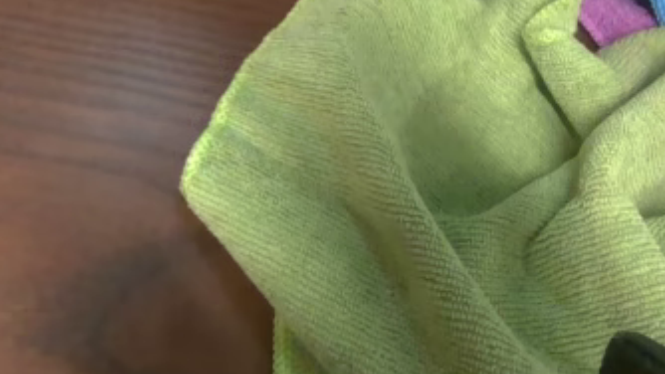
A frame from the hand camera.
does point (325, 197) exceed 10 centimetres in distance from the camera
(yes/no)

yes

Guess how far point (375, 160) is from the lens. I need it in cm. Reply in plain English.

The depth is 17.7 centimetres.

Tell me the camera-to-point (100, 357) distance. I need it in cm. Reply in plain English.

Approximately 16.7 centimetres.

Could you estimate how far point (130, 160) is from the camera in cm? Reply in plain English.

I'd estimate 18.8 centimetres.

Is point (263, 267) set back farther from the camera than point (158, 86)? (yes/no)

no

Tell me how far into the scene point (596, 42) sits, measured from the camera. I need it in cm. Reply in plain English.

It's about 27.3 centimetres away.

